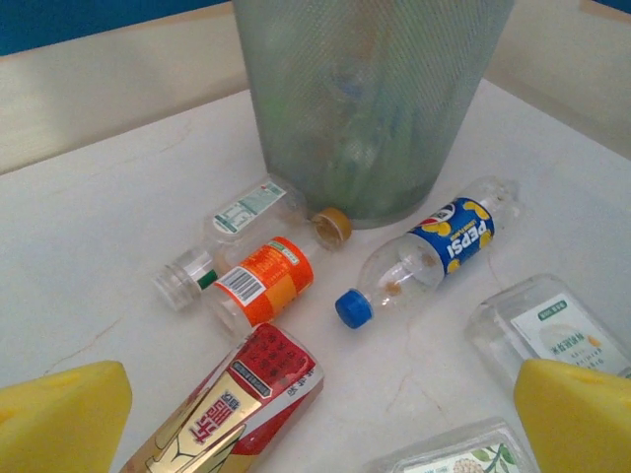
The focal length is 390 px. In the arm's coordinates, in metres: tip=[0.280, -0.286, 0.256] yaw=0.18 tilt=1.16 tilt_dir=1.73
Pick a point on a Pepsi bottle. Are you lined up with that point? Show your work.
Pepsi bottle: at (434, 251)
Going straight down, the gripper lands: below the picture
Offset right in the picture ≈ 0.108 m
Offset up in the picture ≈ 0.180 m
Picture right, in the arm's axes = (cos(yaw), sin(yaw)) = (cos(0.18), sin(0.18)) = (0.984, 0.179)
Picture up, in the arm's axes = (-sin(yaw), cos(yaw)) = (-0.179, 0.984)
Move = offset right · picture right + offset up · picture up = 0.108 · (0.984, 0.179) + 0.180 · (-0.179, 0.984) = (0.074, 0.196) m
Target = tip + move = (0.280, -0.286) + (0.074, 0.196) = (0.354, -0.090) m
Distance to move = √(0.074² + 0.196²) = 0.210 m
Lined up (within 0.02 m)? 0.210 ≥ 0.02, so no
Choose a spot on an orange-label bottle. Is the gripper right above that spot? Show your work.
Orange-label bottle: at (264, 284)
Going straight down, the gripper lands: below the picture
Offset right in the picture ≈ -0.040 m
Offset up in the picture ≈ 0.144 m
Picture right, in the arm's axes = (cos(yaw), sin(yaw)) = (cos(0.18), sin(0.18)) = (0.984, 0.179)
Picture up, in the arm's axes = (-sin(yaw), cos(yaw)) = (-0.179, 0.984)
Move = offset right · picture right + offset up · picture up = -0.040 · (0.984, 0.179) + 0.144 · (-0.179, 0.984) = (-0.065, 0.135) m
Target = tip + move = (0.280, -0.286) + (-0.065, 0.135) = (0.215, -0.151) m
Distance to move = √((-0.065)² + 0.135²) = 0.150 m
Lined up (within 0.02 m)? 0.150 ≥ 0.02, so no
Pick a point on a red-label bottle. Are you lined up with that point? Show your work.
Red-label bottle: at (251, 389)
Going straight down, the gripper lands: below the picture
Offset right in the picture ≈ -0.041 m
Offset up in the picture ≈ 0.057 m
Picture right, in the arm's axes = (cos(yaw), sin(yaw)) = (cos(0.18), sin(0.18)) = (0.984, 0.179)
Picture up, in the arm's axes = (-sin(yaw), cos(yaw)) = (-0.179, 0.984)
Move = offset right · picture right + offset up · picture up = -0.041 · (0.984, 0.179) + 0.057 · (-0.179, 0.984) = (-0.051, 0.049) m
Target = tip + move = (0.280, -0.286) + (-0.051, 0.049) = (0.229, -0.237) m
Distance to move = √((-0.051)² + 0.049²) = 0.071 m
Lined up (within 0.02 m)? 0.071 ≥ 0.02, so no
